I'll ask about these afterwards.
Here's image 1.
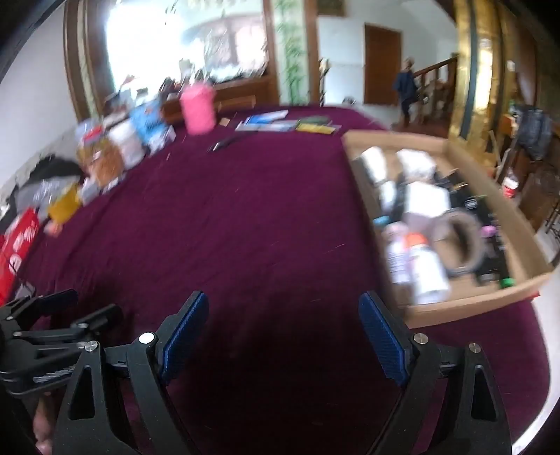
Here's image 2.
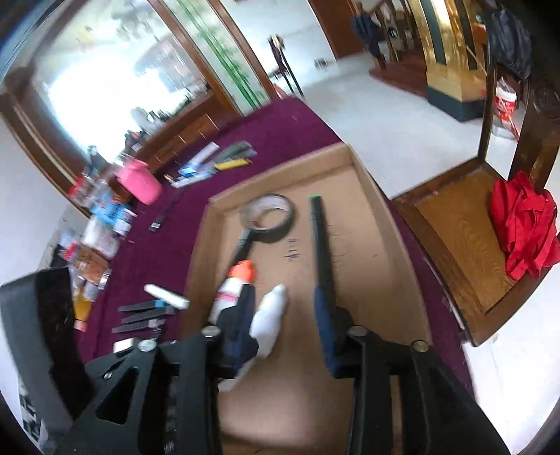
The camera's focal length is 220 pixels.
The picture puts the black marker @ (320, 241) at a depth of 19.8 centimeters.
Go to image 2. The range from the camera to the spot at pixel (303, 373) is 14.9 centimeters.
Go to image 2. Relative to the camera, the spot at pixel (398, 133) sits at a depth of 135.9 centimeters.
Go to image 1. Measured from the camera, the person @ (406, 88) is 202.0 centimeters away.
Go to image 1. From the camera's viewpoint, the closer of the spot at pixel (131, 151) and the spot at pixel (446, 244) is the spot at pixel (446, 244).
